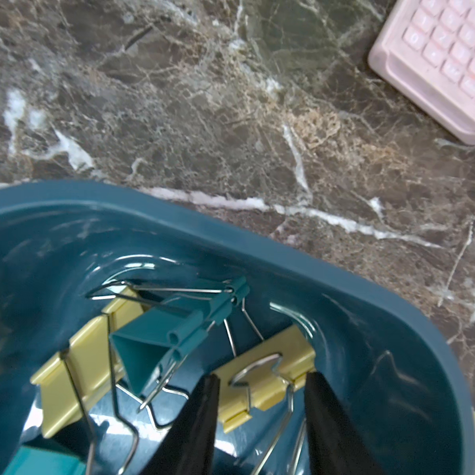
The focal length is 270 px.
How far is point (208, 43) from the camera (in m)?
0.132
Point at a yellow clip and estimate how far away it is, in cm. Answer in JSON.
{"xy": [289, 343], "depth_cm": 12.4}
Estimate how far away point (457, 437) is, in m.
0.080
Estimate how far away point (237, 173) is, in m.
0.134
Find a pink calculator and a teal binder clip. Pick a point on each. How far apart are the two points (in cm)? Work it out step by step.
Pink calculator: pixel (452, 50), depth ≈ 13.9 cm
Teal binder clip: pixel (149, 350), depth ≈ 8.0 cm
Offset across the image ≈ 18.2 cm
Depth offset = 13.9 − 8.0 = 5.9 cm
Distance = √(offset across the image² + depth offset²) = √(18.2² + 5.9²) = 19.1 cm
